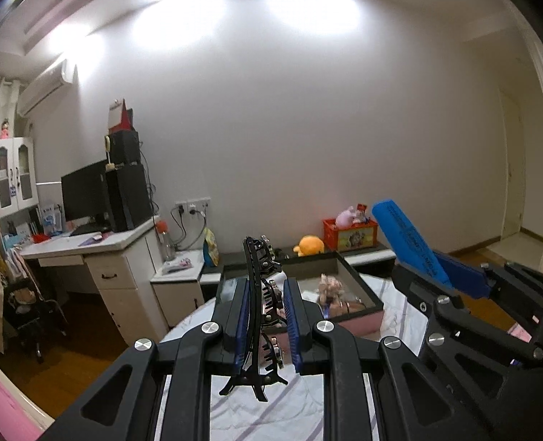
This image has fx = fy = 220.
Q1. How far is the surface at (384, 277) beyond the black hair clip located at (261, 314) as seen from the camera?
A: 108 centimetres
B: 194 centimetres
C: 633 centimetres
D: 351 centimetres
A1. A

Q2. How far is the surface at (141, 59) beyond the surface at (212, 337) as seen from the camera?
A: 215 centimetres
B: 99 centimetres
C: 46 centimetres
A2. B

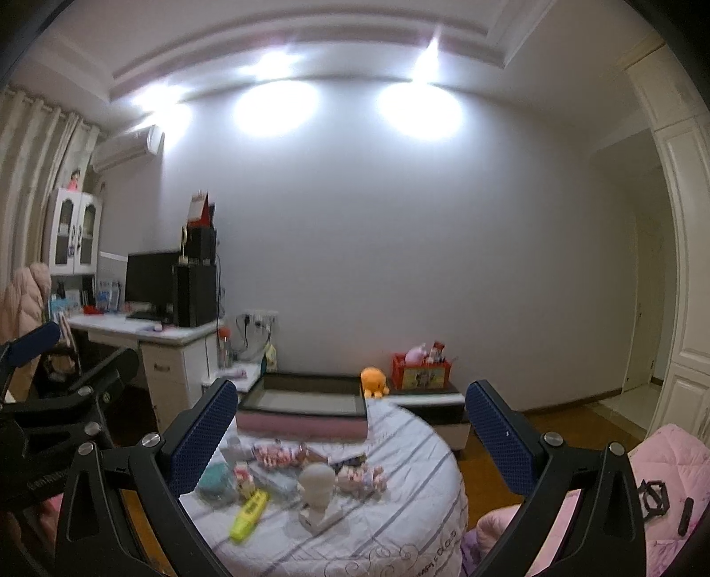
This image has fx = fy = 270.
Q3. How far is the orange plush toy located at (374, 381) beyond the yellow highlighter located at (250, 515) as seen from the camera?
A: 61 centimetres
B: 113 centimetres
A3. B

